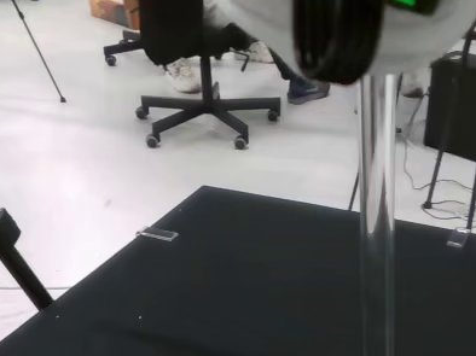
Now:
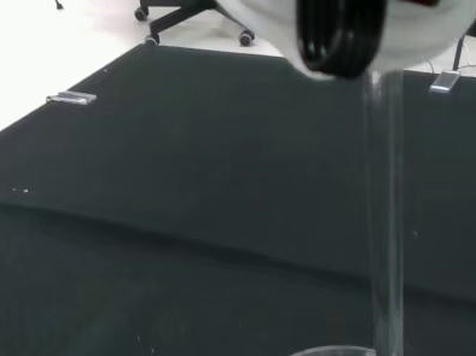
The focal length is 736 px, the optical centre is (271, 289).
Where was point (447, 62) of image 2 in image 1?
[426, 174]
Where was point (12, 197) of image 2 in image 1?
[130, 323]
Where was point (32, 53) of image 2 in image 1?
[37, 143]
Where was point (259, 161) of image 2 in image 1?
[322, 301]
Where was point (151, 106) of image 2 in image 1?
[225, 246]
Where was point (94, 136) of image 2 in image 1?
[184, 272]
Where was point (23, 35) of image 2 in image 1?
[29, 125]
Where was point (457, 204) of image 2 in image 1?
out of view
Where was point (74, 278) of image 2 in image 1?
out of view
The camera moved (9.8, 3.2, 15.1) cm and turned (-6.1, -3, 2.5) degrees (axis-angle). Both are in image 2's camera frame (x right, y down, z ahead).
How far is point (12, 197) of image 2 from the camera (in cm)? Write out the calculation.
Match in image 1: (130, 323)
Lens distortion: small
Corrected for the turn = (130, 323) rotated by (6.1, 3, -2.5) degrees = (169, 250)
Disparity in x = 169 − 12 = 157 px
Pixels from centre = 169 − 271 = -102 px
Depth = (focal length × move right − pixels from centre × move ahead) ÷ disparity = (736 × 9.8 − (-102) × 15.1) ÷ 157 = (7212.8 − (-1540.2)) ÷ 157 = 8753 ÷ 157 = 55.8 cm
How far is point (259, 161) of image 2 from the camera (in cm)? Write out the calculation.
Match in image 1: (322, 301)
Lens distortion: small
Corrected for the turn = (322, 301) rotated by (6.1, 3, -2.5) degrees = (360, 219)
Disparity in x = 360 − 259 = 101 px
Pixels from centre = 360 − 271 = 89 px
Depth = (focal length × move right − pixels from centre × move ahead) ÷ disparity = (736 × 9.8 − 89 × 15.1) ÷ 101 = (7212.8 − 1343.9) ÷ 101 = 5868.9 ÷ 101 = 58.1 cm
